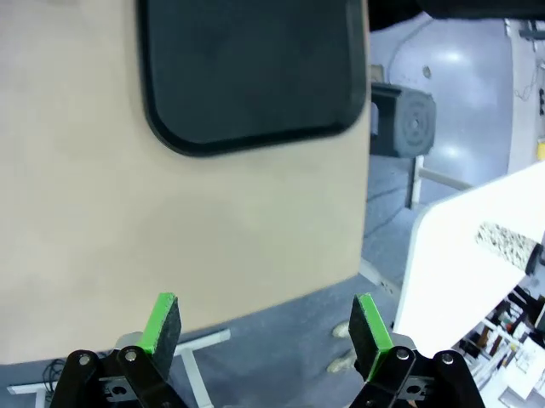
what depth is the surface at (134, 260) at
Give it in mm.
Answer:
about 316 millimeters
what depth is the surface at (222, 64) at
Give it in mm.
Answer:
about 286 millimeters
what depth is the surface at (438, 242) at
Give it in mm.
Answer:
about 593 millimeters
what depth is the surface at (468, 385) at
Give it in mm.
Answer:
about 67 millimeters
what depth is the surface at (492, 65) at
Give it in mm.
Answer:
about 1863 millimeters
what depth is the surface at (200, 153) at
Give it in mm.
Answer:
about 298 millimeters
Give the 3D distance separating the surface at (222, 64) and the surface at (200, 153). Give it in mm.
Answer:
about 95 millimeters
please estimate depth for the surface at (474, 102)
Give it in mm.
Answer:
about 1859 millimeters
